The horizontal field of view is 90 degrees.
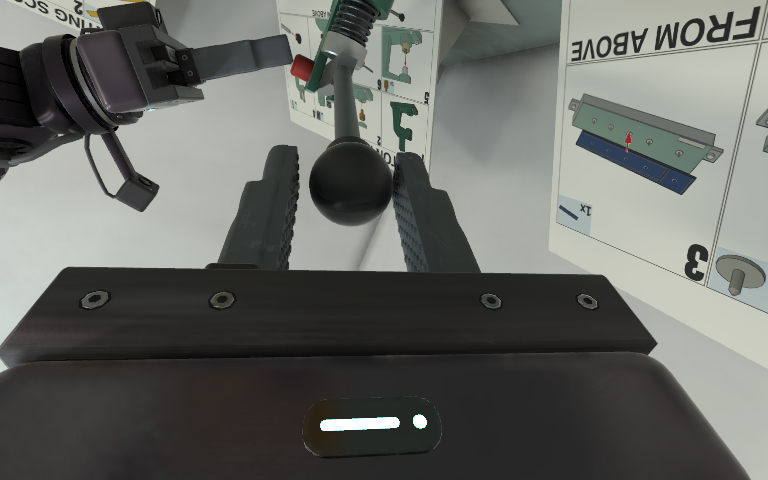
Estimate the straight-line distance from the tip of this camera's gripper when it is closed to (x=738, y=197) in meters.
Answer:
0.208

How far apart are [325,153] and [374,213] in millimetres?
28

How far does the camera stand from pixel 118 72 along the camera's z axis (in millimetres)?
250

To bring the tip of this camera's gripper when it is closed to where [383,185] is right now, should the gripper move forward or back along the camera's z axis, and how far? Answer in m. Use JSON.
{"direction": "back", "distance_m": 0.023}

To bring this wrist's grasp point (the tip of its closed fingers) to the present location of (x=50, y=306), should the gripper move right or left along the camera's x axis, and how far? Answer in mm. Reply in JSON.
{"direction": "left", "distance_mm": 40}

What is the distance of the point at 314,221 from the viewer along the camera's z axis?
3.290 ft

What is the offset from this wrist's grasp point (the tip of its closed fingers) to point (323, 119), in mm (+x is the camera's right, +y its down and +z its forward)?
(-101, -203, 585)

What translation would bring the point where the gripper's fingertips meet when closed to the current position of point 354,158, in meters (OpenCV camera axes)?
(0.005, 0.001, -0.026)

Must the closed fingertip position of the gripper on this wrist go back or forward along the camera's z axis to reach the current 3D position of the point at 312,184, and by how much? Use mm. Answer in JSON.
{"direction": "back", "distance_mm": 21}

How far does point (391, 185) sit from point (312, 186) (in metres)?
0.029

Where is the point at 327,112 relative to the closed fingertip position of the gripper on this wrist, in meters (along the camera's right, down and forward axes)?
(-0.090, -0.210, 0.565)

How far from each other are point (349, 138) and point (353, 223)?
0.121 ft

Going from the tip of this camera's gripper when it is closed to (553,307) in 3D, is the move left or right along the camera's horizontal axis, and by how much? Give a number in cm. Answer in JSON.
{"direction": "right", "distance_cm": 4.9}

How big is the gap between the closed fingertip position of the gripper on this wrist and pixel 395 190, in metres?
0.022

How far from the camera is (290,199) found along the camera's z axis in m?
0.127

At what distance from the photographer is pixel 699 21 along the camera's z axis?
207 millimetres

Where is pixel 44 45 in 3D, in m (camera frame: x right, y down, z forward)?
(-0.229, -0.131, 0.261)

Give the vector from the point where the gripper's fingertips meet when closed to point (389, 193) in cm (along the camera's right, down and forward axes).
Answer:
(1.7, 1.2, -1.8)

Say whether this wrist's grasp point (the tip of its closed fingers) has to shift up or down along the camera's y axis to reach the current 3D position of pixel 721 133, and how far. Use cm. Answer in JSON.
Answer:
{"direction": "up", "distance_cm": 2.8}

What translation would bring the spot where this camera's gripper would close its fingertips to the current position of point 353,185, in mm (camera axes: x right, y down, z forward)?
(5, 10, -28)
